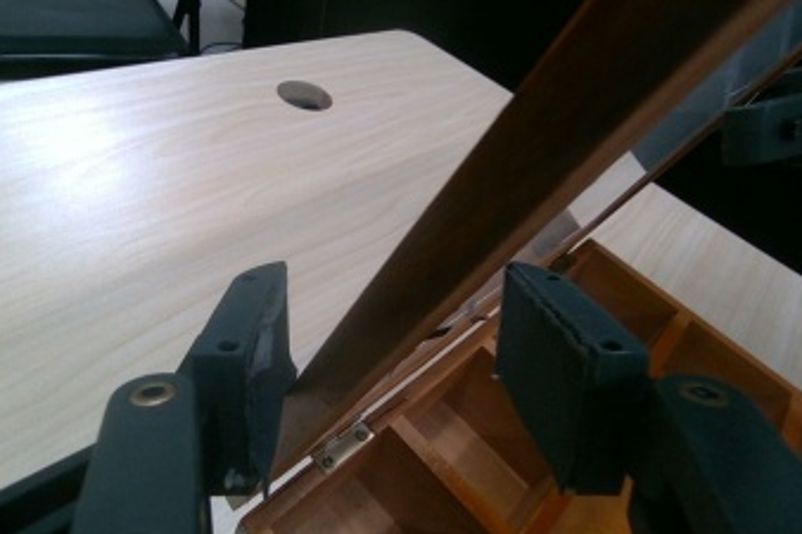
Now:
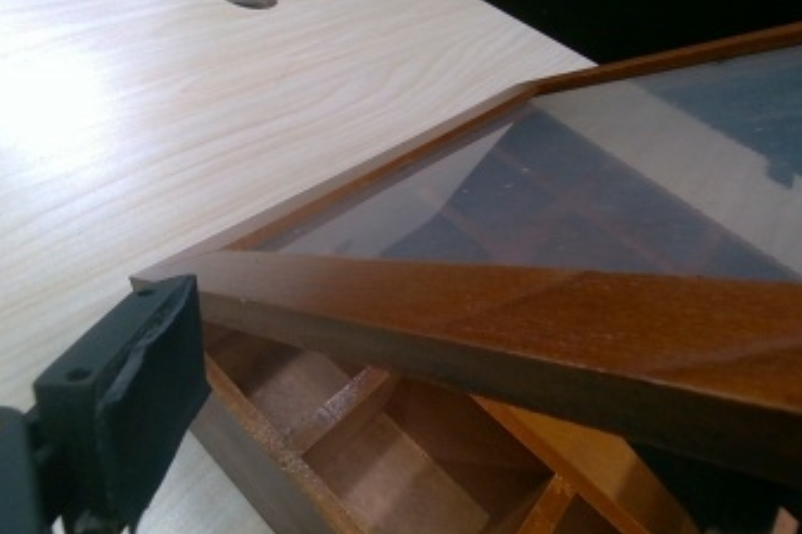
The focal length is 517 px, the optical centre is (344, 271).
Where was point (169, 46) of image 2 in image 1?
[230, 152]
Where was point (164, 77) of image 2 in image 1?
[227, 188]
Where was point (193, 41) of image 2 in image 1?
[253, 147]
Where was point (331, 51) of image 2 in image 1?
[385, 159]
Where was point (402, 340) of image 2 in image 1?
on the gripper
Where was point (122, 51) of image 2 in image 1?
[185, 158]
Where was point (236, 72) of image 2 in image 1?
[295, 183]
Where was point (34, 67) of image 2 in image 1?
[100, 176]
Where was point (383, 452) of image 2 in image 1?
out of view
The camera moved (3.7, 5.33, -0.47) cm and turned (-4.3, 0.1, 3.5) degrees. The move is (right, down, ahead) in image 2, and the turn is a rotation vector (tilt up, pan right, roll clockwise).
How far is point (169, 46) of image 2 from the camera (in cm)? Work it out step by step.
In image 1: (230, 152)
Lens distortion: small
Without the rotation = (230, 152) rotated by (4.3, -0.1, -3.5) degrees = (218, 118)
Parallax in y = 118 - 46 = 72 px
Pixels from centre = 118 - 271 = -153 px
Depth = (focal length · move down - pixels from centre · move ahead) / parallax = (517 · 5.33 - (-153) · (-0.47)) / 72 = (2755.61 - 71.91) / 72 = 2683.7 / 72 = 37.3 cm
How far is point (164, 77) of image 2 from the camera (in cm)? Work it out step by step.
In image 1: (227, 188)
Lens distortion: small
Without the rotation = (227, 188) rotated by (4.3, -0.1, -3.5) degrees = (218, 155)
Parallax in y = 155 - 77 = 78 px
Pixels from centre = 155 - 271 = -116 px
Depth = (focal length · move down - pixels from centre · move ahead) / parallax = (517 · 5.33 - (-116) · (-0.47)) / 78 = (2755.61 - 54.52) / 78 = 2701.09 / 78 = 34.6 cm
